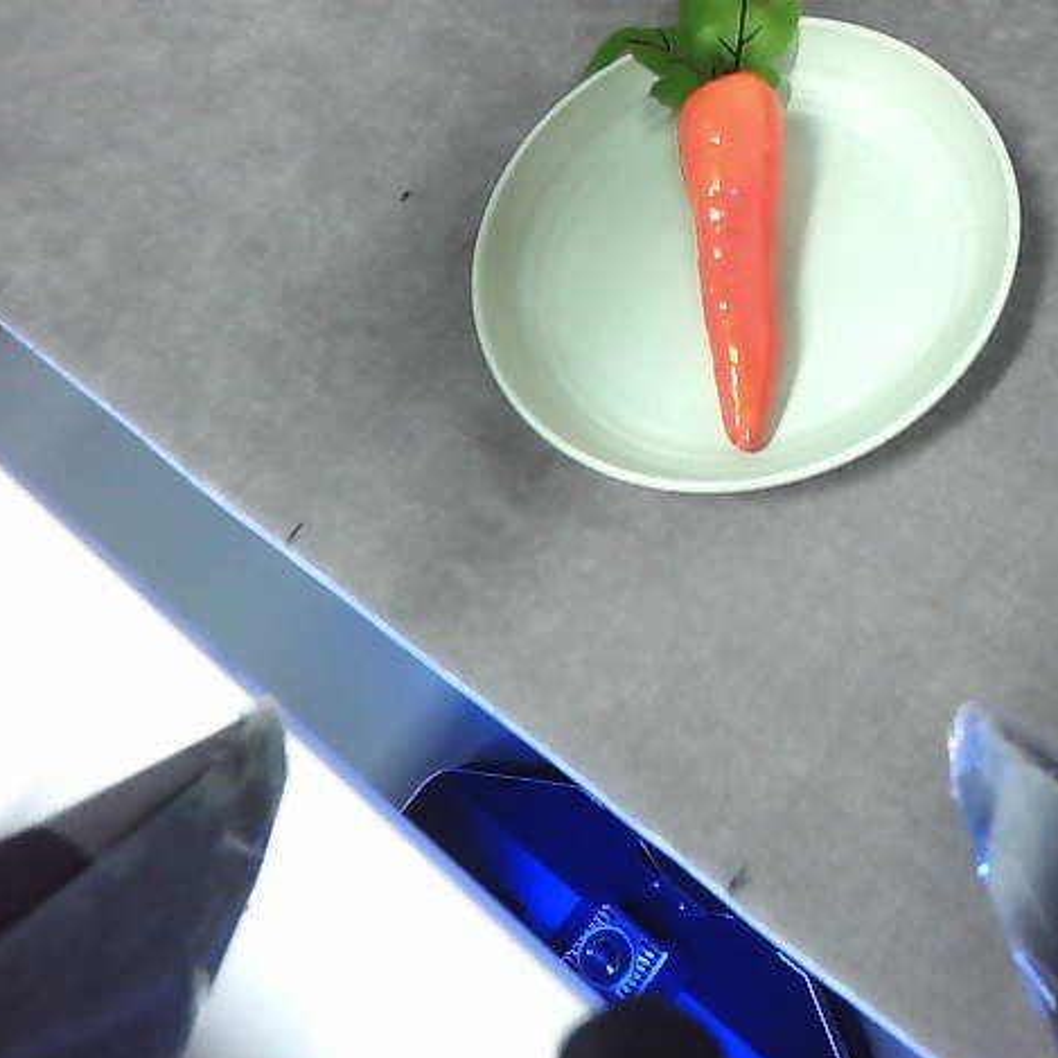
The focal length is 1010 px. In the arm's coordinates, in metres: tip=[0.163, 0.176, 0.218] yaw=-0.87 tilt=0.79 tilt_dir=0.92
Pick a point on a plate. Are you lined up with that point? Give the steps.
Plate: pixel (901, 251)
Spot straight below the gripper: (759, 867)
Offset right in the image ≈ 0.062 m
Offset up in the image ≈ 0.216 m
Image right, in the arm's axes = (cos(yaw), sin(yaw)) = (cos(-0.87), sin(-0.87)) = (0.645, -0.764)
Image up, in the arm's axes = (-sin(yaw), cos(yaw)) = (0.764, 0.645)
Move = offset right × image right + offset up × image up = 0.062 × (0.645, -0.764) + 0.216 × (0.764, 0.645) = (0.205, 0.092) m
Target = tip + move = (0.163, 0.176) + (0.205, 0.092) = (0.368, 0.268) m
Distance to move = √(0.205² + 0.092²) = 0.225 m
Lined up (within 0.02 m)? 0.225 ≥ 0.02, so no
